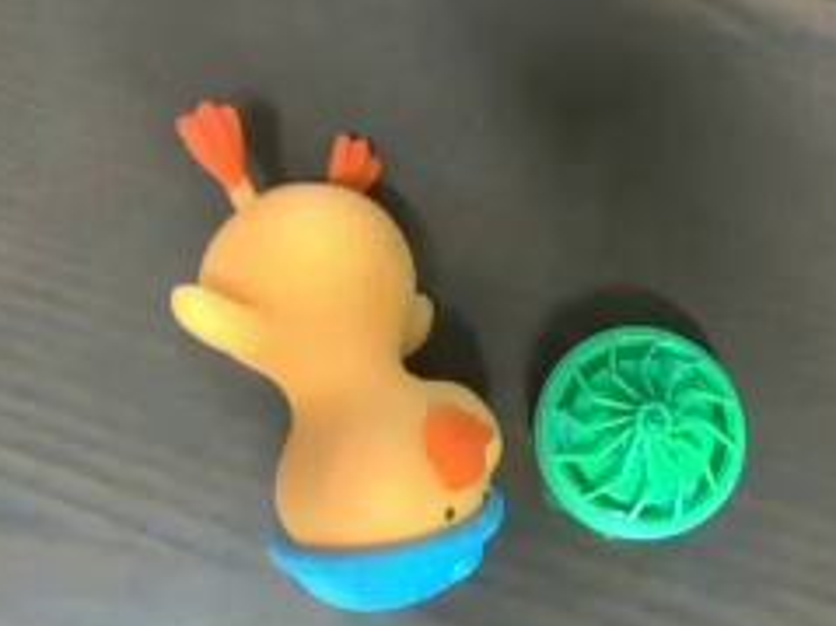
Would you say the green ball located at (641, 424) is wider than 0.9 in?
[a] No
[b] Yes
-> b
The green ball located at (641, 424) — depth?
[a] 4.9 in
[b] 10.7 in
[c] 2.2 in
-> b
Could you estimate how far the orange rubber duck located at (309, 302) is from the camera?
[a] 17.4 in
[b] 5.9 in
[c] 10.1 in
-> c
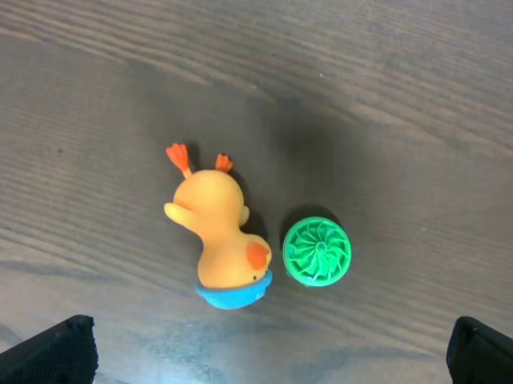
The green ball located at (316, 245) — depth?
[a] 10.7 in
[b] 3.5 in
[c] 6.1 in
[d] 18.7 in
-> a
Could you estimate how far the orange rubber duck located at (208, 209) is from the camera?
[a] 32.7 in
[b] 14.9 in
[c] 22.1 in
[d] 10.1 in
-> d
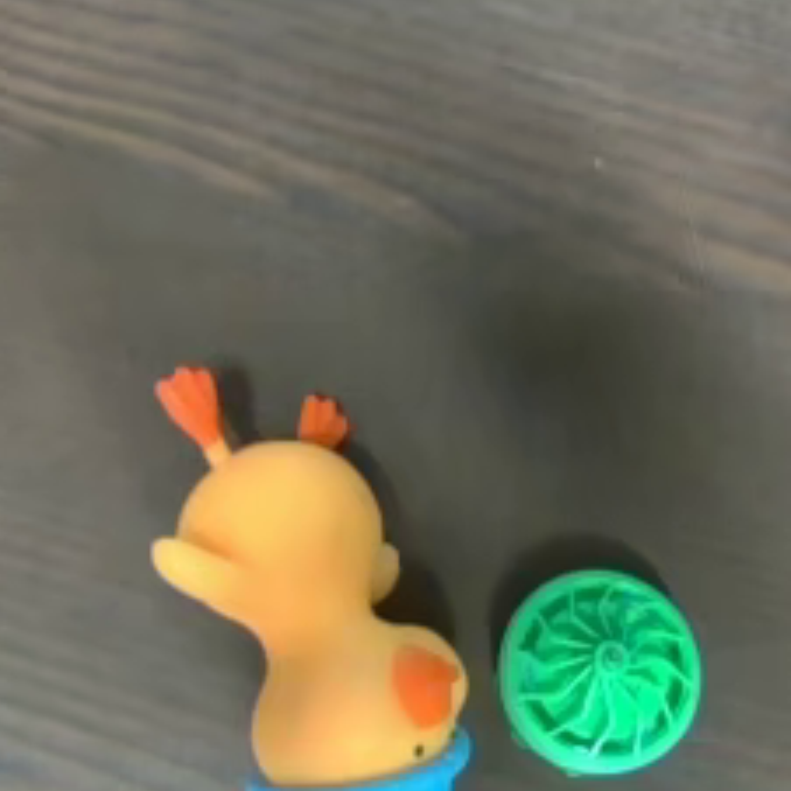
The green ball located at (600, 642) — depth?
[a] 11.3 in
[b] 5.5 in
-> a
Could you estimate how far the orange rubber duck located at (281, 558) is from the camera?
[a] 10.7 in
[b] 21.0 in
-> a
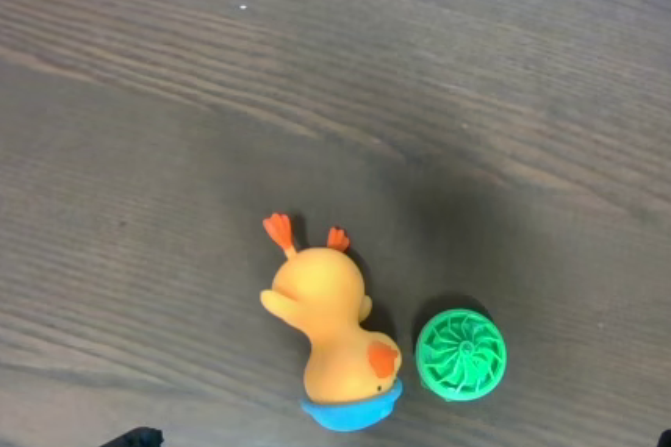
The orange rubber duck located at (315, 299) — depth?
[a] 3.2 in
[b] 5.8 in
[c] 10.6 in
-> c
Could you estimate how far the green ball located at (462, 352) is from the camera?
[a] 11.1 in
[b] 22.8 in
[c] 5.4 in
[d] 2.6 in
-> a
